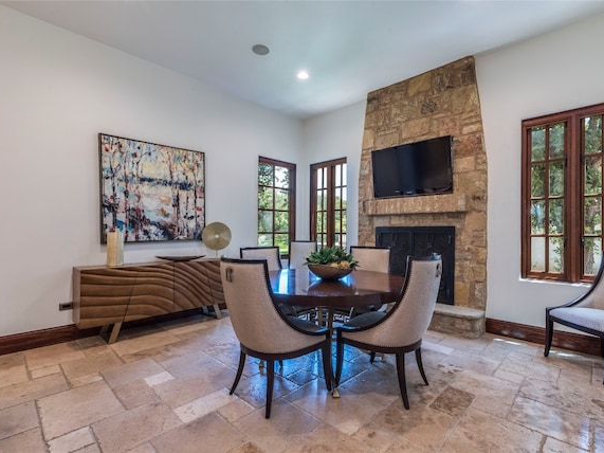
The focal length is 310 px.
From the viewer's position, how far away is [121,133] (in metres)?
3.49

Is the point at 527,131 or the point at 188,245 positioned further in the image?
the point at 188,245

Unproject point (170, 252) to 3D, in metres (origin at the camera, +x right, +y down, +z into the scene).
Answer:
(-1.63, 0.32, 3.89)

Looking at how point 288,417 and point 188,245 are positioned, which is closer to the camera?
point 288,417

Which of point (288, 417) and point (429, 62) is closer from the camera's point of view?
point (288, 417)

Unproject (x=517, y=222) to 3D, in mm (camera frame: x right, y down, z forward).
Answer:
(2279, -39, 3230)

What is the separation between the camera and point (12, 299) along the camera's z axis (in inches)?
112

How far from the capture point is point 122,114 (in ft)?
11.5

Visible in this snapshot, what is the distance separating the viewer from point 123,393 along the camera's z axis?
2.16 m

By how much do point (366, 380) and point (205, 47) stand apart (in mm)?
3563

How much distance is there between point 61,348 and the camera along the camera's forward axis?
9.76ft

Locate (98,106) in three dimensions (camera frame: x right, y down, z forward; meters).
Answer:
(-2.15, -1.27, 3.34)

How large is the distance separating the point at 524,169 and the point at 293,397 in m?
3.16

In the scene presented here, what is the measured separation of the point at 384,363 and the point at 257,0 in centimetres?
322

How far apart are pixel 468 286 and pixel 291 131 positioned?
144 inches

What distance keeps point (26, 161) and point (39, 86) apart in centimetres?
73

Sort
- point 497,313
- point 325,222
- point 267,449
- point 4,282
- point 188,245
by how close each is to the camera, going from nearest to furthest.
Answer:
point 267,449
point 4,282
point 497,313
point 188,245
point 325,222

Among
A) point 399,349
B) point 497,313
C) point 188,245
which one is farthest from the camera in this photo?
point 188,245

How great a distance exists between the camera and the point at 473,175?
3.50 metres

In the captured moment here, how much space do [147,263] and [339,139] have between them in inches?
131

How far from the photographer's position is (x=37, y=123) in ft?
9.77

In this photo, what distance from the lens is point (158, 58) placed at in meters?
3.62

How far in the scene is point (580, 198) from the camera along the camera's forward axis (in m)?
2.92
